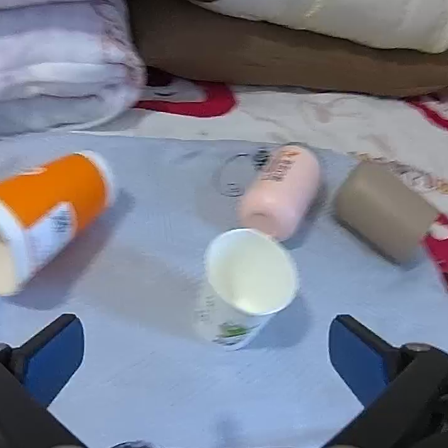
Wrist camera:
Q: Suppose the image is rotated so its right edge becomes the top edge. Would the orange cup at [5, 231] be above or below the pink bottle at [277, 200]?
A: below
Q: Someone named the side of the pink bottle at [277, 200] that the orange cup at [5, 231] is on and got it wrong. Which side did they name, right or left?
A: right
